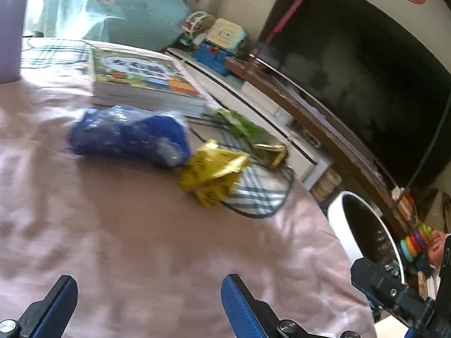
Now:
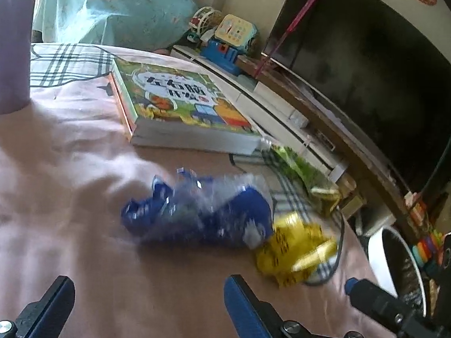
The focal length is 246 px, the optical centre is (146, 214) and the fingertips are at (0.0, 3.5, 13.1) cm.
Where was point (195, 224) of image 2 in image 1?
[111, 132]
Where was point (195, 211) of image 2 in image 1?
[112, 123]
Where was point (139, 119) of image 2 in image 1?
[95, 84]
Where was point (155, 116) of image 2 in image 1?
[108, 81]
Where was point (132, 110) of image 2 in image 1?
[93, 79]
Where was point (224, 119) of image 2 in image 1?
[172, 87]
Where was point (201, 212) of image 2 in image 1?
[117, 124]
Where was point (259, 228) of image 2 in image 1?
[175, 145]
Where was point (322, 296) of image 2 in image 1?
[257, 226]
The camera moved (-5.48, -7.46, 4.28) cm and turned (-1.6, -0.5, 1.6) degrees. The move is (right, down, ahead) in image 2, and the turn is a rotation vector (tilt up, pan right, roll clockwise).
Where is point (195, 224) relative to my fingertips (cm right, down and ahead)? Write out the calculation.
Match in image 1: (111, 132)
Lens distortion: small
Without the rotation = (111, 132) rotated by (1.6, 0.5, -1.6) degrees = (110, 125)
Disparity in y = 125 - 224 = -99 px
Pixels from centre = 125 - 214 = -89 px
Depth = (focal length · move down - pixels from centre · move ahead) / disparity = (246 · (-7.46) - (-89) · 4.28) / (-99) = (-1835.16 - (-380.92)) / (-99) = -1454.24 / (-99) = 14.7 cm
Right of the camera = (x - centre x) · depth / focal length = (195 - 146) · 14.7 / 246 = 2.9 cm
Down from the camera = (y - centre y) · depth / focal length = (224 - 214) · 14.7 / 246 = 0.6 cm
From the fingertips = (right, down, depth) - fingertips = (2.9, 0.6, 14.7) - (0.0, 3.5, 13.1) = (2.9, -2.9, 1.6) cm
Between the fingers? no
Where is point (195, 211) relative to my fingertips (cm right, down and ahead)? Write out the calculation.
Match in image 1: (112, 123)
Lens distortion: small
Without the rotation = (112, 123) rotated by (1.6, 0.5, -1.6) degrees = (111, 116)
Disparity in y = 116 - 211 = -95 px
Pixels from centre = 116 - 214 = -98 px
Depth = (focal length · move down - pixels from centre · move ahead) / disparity = (246 · (-7.46) - (-98) · 4.28) / (-95) = (-1835.16 - (-419.44)) / (-95) = -1415.72 / (-95) = 14.9 cm
Right of the camera = (x - centre x) · depth / focal length = (195 - 146) · 14.9 / 246 = 3.0 cm
Down from the camera = (y - centre y) · depth / focal length = (211 - 214) · 14.9 / 246 = -0.2 cm
From the fingertips = (right, down, depth) - fingertips = (3.0, -0.2, 14.9) - (0.0, 3.5, 13.1) = (3.0, -3.7, 1.8) cm
Between the fingers? no
